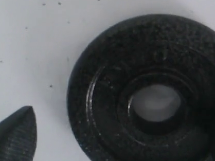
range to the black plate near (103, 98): 12.4cm
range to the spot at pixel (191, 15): 12.0cm
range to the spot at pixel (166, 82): 11.7cm
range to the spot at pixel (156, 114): 13.4cm
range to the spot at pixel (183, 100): 12.2cm
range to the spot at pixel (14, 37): 13.4cm
